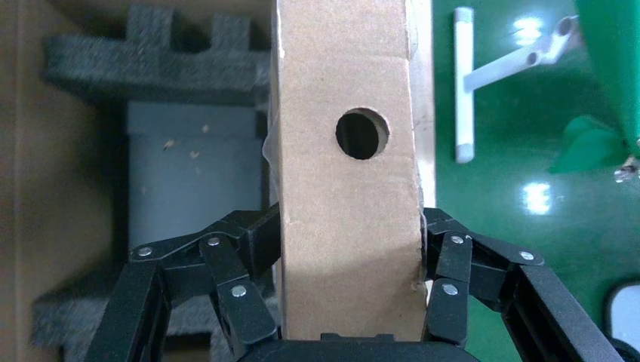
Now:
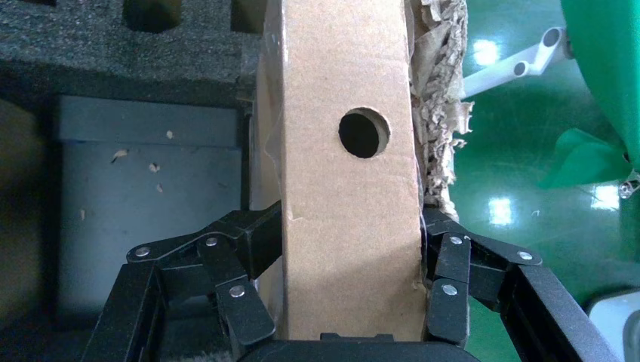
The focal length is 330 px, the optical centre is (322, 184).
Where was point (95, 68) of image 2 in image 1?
[152, 82]
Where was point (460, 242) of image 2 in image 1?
on the gripper
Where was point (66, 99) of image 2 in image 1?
[131, 104]
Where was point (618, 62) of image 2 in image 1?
[620, 52]
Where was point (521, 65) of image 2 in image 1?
[533, 55]
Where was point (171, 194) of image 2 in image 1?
[207, 176]
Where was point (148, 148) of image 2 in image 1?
[189, 139]
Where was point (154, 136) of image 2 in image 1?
[193, 130]
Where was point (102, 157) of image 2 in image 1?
[156, 147]
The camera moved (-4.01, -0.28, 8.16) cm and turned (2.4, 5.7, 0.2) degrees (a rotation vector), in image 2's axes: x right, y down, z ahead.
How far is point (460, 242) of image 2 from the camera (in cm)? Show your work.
Same point in image 1: it moves with the camera, so can't triangulate
Depth ≈ 11.2 cm
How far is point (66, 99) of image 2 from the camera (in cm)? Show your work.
Same point in image 1: (131, 104)
Lens distortion: small
Corrected for the turn = (131, 104) rotated by (-2.4, -5.7, -0.2) degrees = (86, 114)
Parallax in x = 86 - 66 = 20 px
Pixels from centre = 86 - 322 = -236 px
Depth = (focal length * move right - pixels from centre * move ahead) / parallax = (330 * (-4.01) - (-236) * 8.16) / 20 = (-1323.3 - (-1925.76)) / 20 = 602.46 / 20 = 30.1 cm
